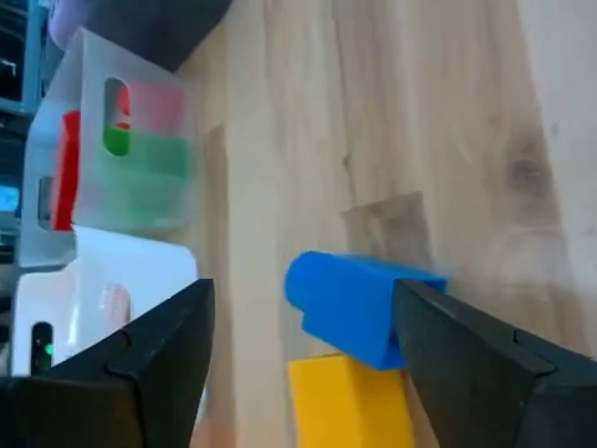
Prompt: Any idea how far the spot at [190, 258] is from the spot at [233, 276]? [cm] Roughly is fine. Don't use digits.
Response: Five centimetres

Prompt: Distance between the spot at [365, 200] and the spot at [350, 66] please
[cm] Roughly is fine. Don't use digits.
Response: Seven centimetres

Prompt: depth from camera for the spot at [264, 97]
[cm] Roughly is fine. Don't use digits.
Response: Twenty-four centimetres

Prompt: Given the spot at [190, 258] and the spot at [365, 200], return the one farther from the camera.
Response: The spot at [190, 258]

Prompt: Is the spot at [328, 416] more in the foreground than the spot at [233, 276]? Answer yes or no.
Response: Yes

